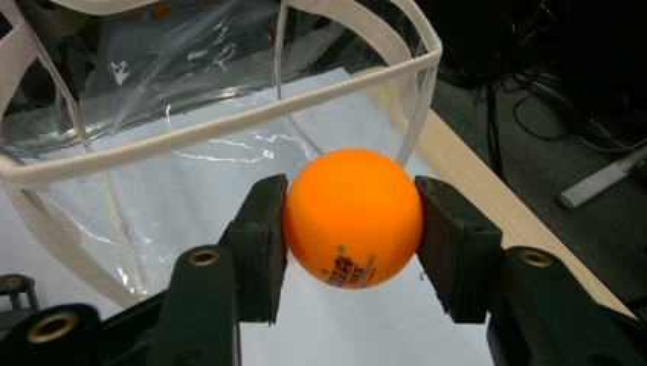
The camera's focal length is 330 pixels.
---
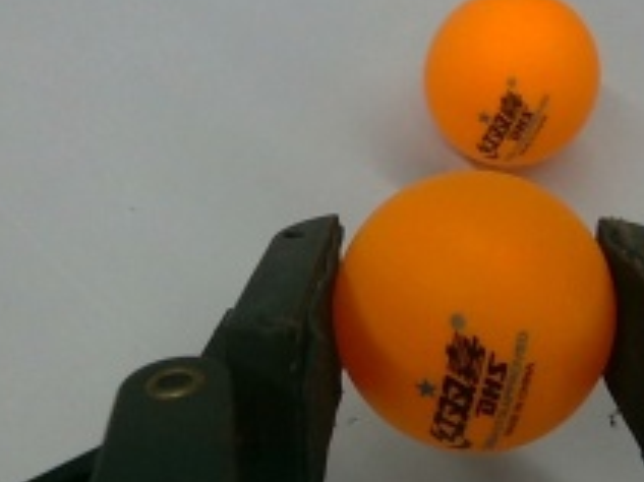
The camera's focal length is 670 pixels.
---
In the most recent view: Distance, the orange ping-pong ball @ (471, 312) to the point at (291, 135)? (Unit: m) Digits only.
0.116
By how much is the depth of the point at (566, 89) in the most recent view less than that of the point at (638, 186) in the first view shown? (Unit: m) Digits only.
1.195
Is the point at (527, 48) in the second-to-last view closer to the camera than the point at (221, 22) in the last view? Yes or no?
No.
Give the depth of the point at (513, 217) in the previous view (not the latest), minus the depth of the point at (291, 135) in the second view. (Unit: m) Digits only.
0.253
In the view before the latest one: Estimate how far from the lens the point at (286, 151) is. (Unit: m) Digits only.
0.414
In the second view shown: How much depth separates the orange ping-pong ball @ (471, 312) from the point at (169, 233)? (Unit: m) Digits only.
0.101
